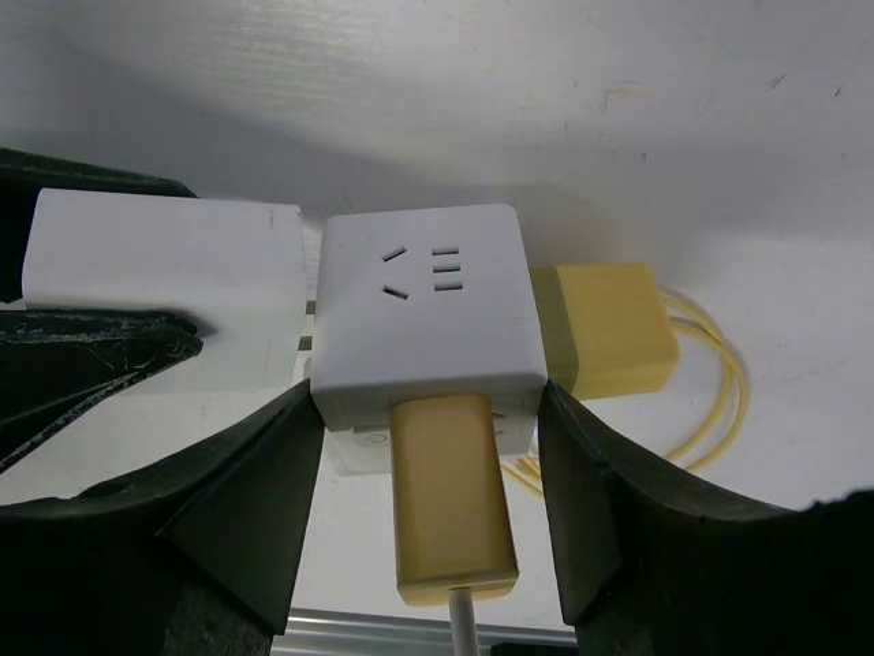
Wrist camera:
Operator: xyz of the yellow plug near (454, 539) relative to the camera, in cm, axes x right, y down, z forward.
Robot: (0.1, 4.7, 11.9)
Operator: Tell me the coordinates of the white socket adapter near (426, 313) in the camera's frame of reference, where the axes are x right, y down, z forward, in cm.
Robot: (-0.6, -0.3, 13.9)
